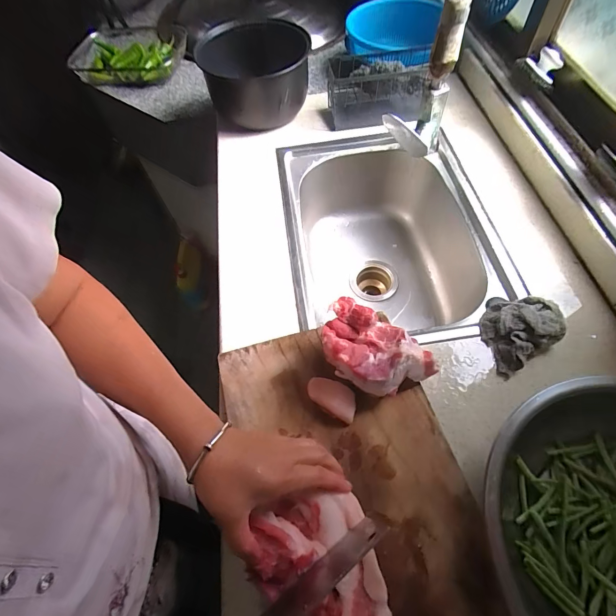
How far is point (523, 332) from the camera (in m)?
0.463
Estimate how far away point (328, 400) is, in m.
0.410
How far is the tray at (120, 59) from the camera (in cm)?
95.5
